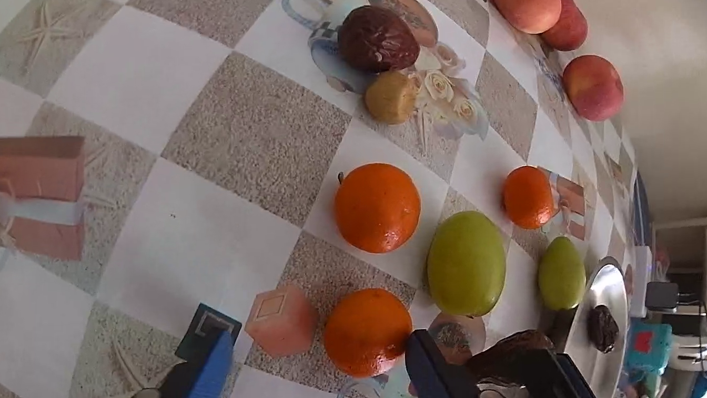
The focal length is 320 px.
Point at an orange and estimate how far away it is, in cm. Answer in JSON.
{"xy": [370, 326], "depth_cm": 11.2}
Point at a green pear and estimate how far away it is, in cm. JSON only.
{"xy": [560, 269], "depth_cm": 17.3}
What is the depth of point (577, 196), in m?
0.22
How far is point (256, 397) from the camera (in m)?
0.12
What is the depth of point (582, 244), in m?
0.23
